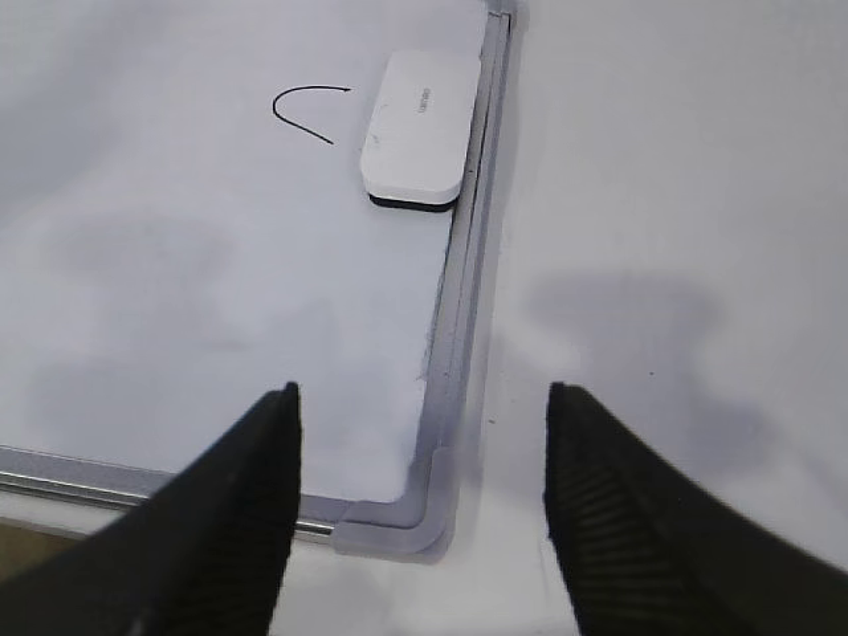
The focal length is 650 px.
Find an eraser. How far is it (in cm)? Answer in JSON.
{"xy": [418, 129], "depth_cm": 39.3}
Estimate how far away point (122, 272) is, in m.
0.368
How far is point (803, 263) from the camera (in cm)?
38.4
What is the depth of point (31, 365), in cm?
33.4
